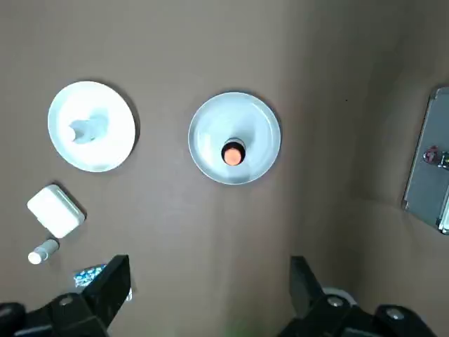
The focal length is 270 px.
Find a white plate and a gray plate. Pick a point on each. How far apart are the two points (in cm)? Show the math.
White plate: at (113, 101), depth ≈ 54.3 cm
Gray plate: at (260, 116), depth ≈ 54.6 cm
Difference in the image plane ≈ 29.7 cm
Depth difference = 54.6 − 54.3 = 0.3 cm
Distance = √(difference in the image plane² + depth difference²) = √(29.7² + 0.3²) = 29.7 cm
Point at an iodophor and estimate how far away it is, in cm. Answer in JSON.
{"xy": [233, 152], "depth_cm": 46.7}
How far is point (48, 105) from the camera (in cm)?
56.6
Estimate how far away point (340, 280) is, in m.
0.63
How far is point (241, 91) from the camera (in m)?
0.54
